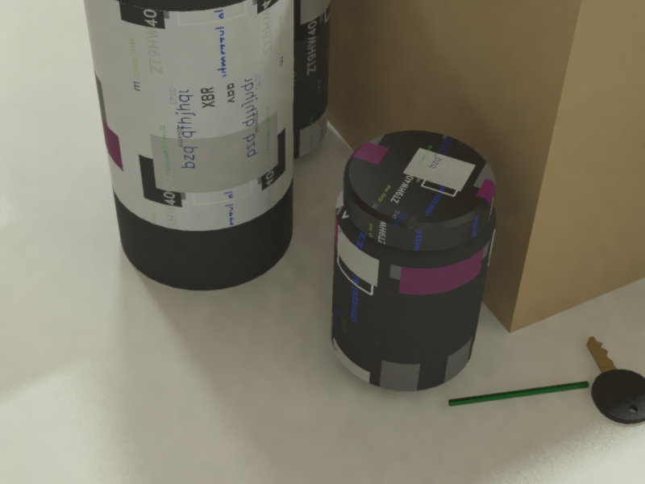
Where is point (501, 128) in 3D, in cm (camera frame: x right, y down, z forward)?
(7.5, -4.8, 44.8)

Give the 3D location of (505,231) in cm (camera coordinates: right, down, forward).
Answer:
(8.1, -0.5, 47.2)

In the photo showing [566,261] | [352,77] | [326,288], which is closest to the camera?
[566,261]

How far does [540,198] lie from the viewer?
0.440 metres

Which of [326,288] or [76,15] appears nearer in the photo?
[326,288]

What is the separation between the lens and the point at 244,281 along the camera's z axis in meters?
0.517

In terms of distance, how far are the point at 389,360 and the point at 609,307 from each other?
12.6cm

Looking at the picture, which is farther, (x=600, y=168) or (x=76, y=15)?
(x=76, y=15)

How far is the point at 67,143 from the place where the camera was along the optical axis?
59.2 centimetres

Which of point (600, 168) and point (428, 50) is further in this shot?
point (428, 50)

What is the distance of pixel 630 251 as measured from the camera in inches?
19.82

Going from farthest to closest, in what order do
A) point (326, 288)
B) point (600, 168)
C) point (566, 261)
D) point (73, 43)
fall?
point (73, 43) → point (326, 288) → point (566, 261) → point (600, 168)

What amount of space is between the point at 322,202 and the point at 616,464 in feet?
0.667

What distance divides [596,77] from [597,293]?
0.141 meters

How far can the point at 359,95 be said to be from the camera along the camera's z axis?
0.563 m

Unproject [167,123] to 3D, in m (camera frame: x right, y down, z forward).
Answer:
(-0.065, -0.049, 0.444)

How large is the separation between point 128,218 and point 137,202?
0.018m

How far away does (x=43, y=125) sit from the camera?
603mm

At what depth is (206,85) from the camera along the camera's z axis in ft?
1.413

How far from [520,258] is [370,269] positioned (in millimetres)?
83

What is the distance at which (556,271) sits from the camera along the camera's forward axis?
0.483 m

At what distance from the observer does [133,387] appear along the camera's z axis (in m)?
0.471

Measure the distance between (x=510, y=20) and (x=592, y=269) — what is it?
138mm
